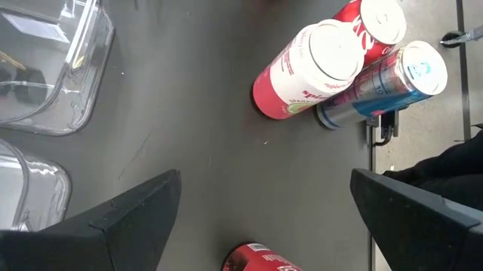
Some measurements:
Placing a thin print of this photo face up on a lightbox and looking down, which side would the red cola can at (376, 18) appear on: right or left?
Right
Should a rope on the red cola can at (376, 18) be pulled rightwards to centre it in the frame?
No
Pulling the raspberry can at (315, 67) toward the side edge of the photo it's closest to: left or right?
Right
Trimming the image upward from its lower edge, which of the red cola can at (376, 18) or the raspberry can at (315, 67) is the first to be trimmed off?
The raspberry can
